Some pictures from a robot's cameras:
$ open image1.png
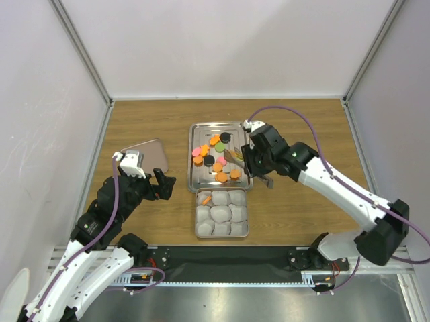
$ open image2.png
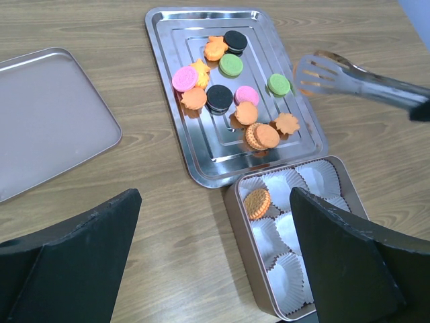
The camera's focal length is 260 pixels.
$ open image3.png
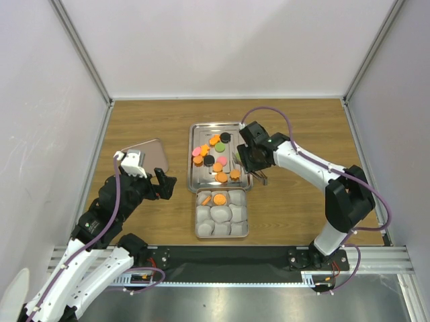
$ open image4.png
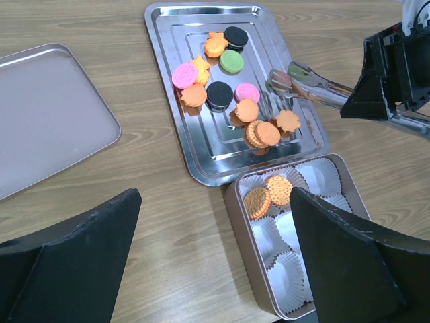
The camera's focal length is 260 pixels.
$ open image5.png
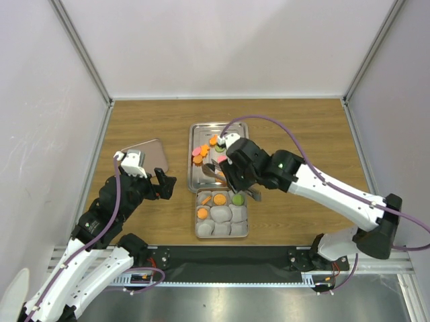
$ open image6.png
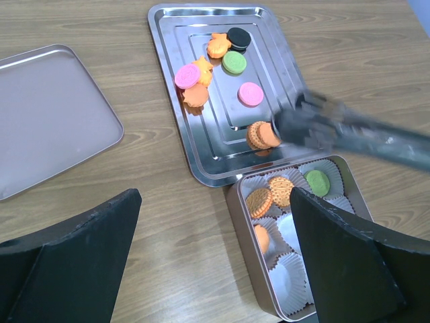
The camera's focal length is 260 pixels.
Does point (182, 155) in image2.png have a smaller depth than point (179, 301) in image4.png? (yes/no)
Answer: No
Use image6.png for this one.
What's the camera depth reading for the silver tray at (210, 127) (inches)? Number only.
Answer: 17
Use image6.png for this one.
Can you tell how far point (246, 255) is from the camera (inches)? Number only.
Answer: 14
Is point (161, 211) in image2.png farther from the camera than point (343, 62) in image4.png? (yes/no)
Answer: No
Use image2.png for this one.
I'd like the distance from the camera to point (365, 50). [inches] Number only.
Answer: 24
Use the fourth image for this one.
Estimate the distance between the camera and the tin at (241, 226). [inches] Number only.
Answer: 14
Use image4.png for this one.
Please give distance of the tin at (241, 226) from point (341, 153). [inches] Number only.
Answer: 10
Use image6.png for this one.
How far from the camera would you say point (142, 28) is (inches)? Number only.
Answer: 18
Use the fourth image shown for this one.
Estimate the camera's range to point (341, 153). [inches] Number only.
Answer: 19
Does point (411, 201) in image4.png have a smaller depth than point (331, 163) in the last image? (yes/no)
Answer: No
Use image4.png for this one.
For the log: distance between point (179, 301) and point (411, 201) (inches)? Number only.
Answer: 18
